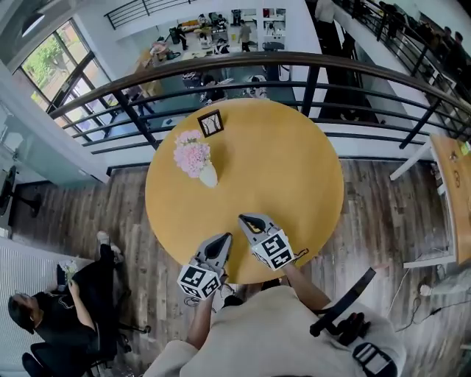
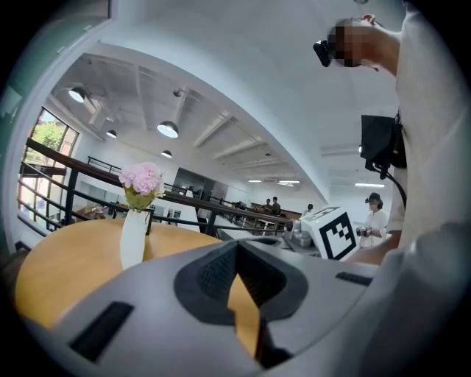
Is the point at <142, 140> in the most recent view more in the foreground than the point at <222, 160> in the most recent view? Yes.
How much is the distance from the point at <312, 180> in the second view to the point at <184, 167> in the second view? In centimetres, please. 575 centimetres.
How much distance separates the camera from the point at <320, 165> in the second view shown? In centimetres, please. 307 centimetres.
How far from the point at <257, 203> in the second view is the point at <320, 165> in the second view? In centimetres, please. 404 centimetres.
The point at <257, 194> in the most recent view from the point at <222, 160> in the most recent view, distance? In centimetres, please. 297 centimetres.
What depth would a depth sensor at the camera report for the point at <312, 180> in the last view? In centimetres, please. 249 centimetres.
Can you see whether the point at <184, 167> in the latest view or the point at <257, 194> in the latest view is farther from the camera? The point at <257, 194> in the latest view.
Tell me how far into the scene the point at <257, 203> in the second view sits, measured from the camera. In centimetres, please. 648 centimetres.
